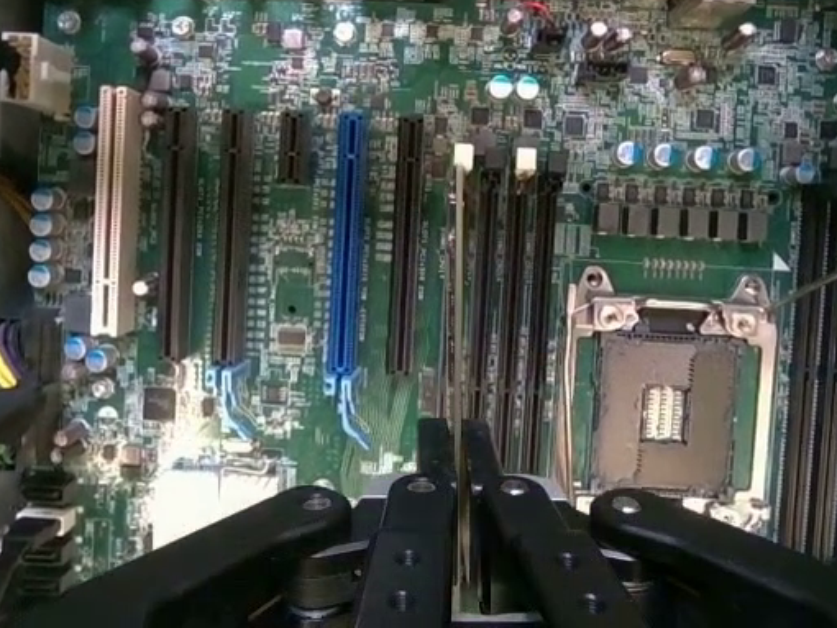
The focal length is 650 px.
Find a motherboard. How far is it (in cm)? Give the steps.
Pixel: (330, 222)
Opposite edges: (34, 286), (800, 241)
Size in the image = √((800 − 34)² + (286 − 241)²) = 767 px
Physical size ≈ 27.2 cm
Depth = focal length × physical size ÷ size in the image = 650 × 27.2 ÷ 767 = 23.1 cm
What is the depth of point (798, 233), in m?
0.228
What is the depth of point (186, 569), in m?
0.082
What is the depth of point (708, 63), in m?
0.227
